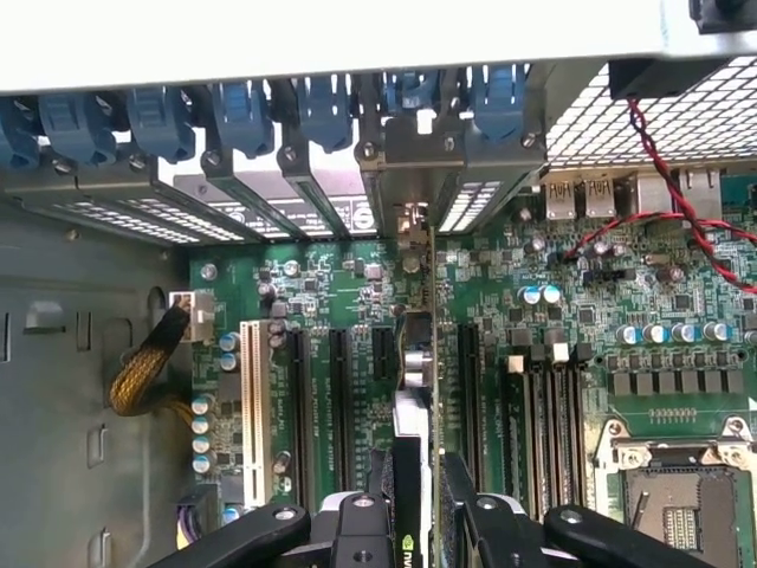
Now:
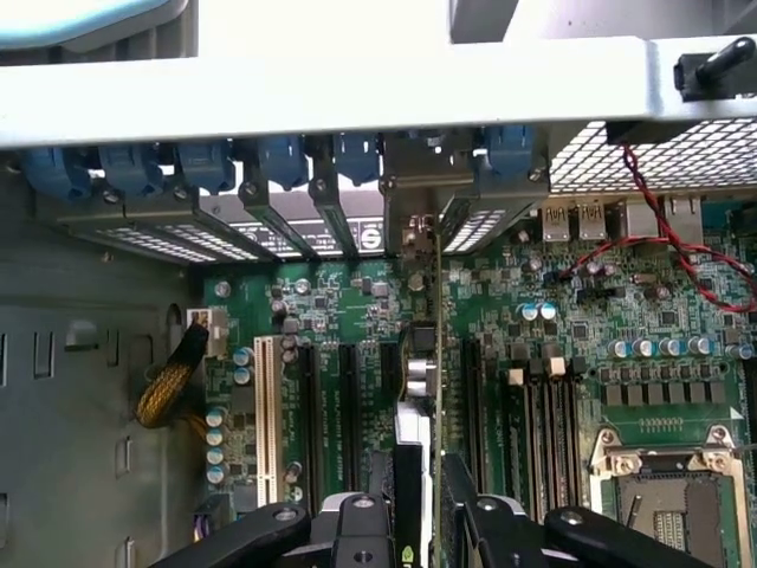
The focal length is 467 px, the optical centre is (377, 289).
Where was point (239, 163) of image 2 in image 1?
[200, 130]
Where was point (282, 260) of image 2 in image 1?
[270, 241]
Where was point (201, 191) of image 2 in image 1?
[160, 161]
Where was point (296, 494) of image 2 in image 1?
[285, 484]
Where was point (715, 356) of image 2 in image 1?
[732, 343]
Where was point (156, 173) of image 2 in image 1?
[108, 140]
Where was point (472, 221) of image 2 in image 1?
[464, 195]
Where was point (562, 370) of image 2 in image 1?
[565, 357]
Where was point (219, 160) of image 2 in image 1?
[173, 123]
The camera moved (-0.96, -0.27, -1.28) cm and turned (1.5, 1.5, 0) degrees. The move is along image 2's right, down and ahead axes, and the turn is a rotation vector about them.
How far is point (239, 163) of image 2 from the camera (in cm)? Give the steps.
In image 1: (200, 130)
Lens distortion: small
Corrected for the turn = (200, 130) rotated by (-1.5, -1.5, 0) degrees = (187, 142)
Shift in x = 187 - 239 = -52 px
Pixels from centre = 187 - 377 = -190 px
Depth = (focal length * move right - pixels from centre * move ahead) / shift = (467 * (-0.96) - (-190) * (-1.28)) / (-52) = (-448.32 - 243.2) / (-52) = -691.52 / (-52) = 13.3 cm
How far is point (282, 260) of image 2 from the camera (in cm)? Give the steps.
In image 1: (270, 241)
Lens distortion: small
Corrected for the turn = (270, 241) rotated by (-1.5, -1.5, 0) degrees = (257, 253)
Shift in x = 257 - 282 = -25 px
Pixels from centre = 257 - 377 = -120 px
Depth = (focal length * move right - pixels from centre * move ahead) / shift = (467 * (-0.96) - (-120) * (-1.28)) / (-25) = (-448.32 - 153.6) / (-25) = -601.92 / (-25) = 24.1 cm
